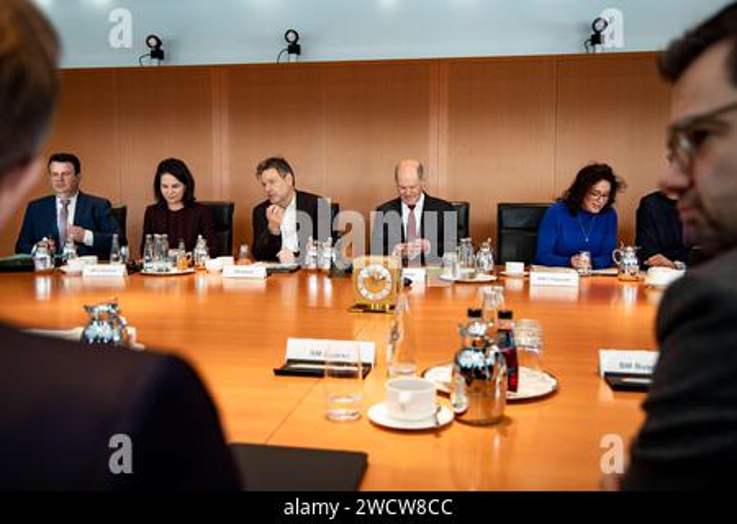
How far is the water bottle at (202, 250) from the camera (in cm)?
407.4
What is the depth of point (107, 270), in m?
3.779
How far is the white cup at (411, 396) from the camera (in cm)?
152.7
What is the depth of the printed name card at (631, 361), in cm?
187.2
